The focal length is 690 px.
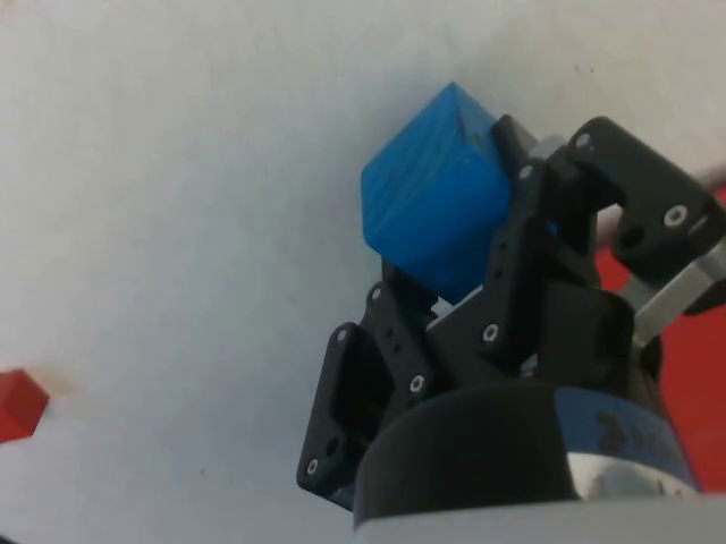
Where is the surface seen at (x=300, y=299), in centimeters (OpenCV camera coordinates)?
(-3.5, 0.8, 36.8)

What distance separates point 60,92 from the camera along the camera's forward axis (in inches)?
11.51

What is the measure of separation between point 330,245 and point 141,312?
0.370 feet

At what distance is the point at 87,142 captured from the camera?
0.31 meters

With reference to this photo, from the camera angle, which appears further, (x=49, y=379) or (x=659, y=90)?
(x=49, y=379)

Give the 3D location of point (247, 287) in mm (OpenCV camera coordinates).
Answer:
(-62, 2, 362)

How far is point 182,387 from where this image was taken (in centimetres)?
41.2

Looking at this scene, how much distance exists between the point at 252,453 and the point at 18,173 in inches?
8.98

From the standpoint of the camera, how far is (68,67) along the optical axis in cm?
28.5

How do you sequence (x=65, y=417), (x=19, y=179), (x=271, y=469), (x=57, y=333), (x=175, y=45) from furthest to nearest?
(x=271, y=469) > (x=65, y=417) > (x=57, y=333) > (x=19, y=179) > (x=175, y=45)

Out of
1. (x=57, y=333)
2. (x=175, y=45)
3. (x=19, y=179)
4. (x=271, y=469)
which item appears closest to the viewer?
(x=175, y=45)

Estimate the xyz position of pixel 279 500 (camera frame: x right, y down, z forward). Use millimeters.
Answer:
(-61, 153, 490)

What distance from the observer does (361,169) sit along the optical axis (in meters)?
0.32

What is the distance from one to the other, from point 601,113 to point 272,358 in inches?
8.54

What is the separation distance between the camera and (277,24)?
0.27 metres

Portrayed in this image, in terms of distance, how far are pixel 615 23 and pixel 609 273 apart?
0.372 feet

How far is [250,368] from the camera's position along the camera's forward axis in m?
0.40

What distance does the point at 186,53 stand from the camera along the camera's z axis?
0.28 metres

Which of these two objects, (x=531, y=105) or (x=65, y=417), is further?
(x=65, y=417)

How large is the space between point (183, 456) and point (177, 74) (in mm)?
265

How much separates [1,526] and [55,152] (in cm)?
33.4

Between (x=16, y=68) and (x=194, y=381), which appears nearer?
(x=16, y=68)

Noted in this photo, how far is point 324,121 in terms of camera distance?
301 mm
